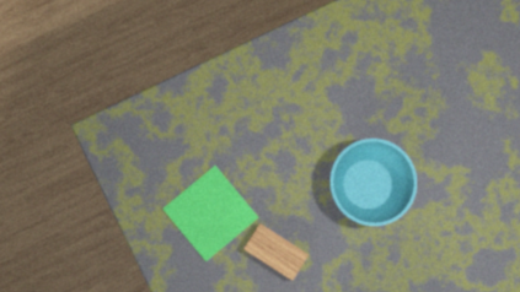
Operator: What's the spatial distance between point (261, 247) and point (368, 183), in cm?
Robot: 15 cm
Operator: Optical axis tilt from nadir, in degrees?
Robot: 7°
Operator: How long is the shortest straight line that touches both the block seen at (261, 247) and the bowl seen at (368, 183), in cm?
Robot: 7 cm
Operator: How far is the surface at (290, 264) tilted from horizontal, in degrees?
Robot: 0°
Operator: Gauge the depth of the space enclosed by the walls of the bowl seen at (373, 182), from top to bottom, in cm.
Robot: 4 cm
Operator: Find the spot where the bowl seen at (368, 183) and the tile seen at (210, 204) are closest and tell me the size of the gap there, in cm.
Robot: 9 cm
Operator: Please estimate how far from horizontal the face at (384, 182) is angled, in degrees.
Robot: 1°
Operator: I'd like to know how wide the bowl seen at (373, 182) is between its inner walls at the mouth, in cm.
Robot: 10 cm
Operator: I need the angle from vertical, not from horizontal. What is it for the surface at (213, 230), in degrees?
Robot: 90°
